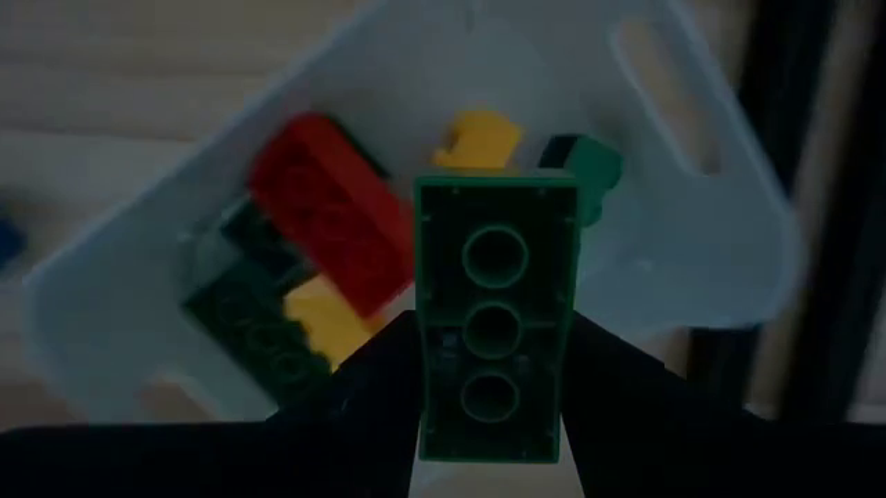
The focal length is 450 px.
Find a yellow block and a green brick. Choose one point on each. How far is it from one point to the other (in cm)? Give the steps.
Yellow block: at (485, 136), depth: about 16.2 cm
Green brick: at (496, 226), depth: about 8.6 cm
Difference in the image plane: about 3.7 cm
Depth difference = 16.2 - 8.6 = 7.6 cm
Total distance = sqrt(difference in the image plane^2 + depth difference^2) = sqrt(3.7^2 + 7.6^2) = 8.5 cm
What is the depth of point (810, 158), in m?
0.200
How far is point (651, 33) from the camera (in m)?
0.187
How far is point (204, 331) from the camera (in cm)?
18.2
